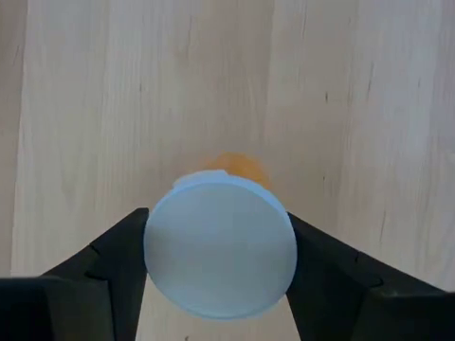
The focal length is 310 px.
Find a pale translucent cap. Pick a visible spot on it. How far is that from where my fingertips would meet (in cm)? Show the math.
Where the fingertips would meet: at (218, 226), depth ≈ 11.0 cm
Pale translucent cap: at (221, 241), depth ≈ 8.7 cm
Forward = object depth − fingertip depth = 8.7 − 11.0 = -2.3 cm
Right of the fingertips ≈ -0.1 cm
Down from the fingertips ≈ 0.0 cm
Distance = √(forward² + right² + down²) = √((-2.3)² + (-0.1)² + 0.0²) = 2.3 cm
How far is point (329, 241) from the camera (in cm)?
7.9
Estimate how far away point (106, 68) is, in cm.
17.4
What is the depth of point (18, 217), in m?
0.178
